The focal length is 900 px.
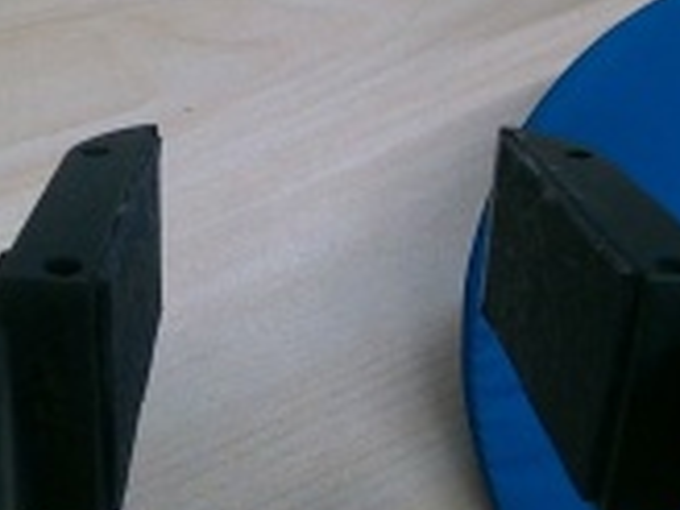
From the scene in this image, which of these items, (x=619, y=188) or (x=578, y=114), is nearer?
(x=619, y=188)

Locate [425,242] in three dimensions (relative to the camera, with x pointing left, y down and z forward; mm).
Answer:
(-16, -3, 177)

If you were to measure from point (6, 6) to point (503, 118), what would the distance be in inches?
4.38

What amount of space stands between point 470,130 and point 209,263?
6.5 centimetres

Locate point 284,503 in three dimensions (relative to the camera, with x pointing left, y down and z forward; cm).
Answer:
(0.9, 4.0, 14.7)

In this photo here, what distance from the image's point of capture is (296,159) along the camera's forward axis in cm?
18.2

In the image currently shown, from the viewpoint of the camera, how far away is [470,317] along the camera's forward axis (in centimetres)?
14.4

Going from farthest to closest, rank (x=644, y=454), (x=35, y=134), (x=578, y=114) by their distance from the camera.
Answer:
(x=35, y=134) > (x=578, y=114) > (x=644, y=454)

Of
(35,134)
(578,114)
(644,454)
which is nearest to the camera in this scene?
(644,454)

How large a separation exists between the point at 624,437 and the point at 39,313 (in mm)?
53

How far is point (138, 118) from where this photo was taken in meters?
0.180

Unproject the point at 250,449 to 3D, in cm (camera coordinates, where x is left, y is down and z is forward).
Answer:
(1.5, 3.2, 15.1)

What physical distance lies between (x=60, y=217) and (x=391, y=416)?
3.36 inches

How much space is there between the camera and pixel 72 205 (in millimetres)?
89

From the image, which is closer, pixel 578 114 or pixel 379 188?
pixel 578 114

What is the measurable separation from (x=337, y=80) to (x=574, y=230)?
11.3 cm

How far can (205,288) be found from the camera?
0.164 meters

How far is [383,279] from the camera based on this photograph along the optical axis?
17.1 centimetres

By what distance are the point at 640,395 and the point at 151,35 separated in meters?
0.142

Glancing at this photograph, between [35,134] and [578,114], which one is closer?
[578,114]

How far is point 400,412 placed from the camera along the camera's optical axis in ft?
0.519

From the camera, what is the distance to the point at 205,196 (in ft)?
0.570

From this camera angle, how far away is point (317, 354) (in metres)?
0.161
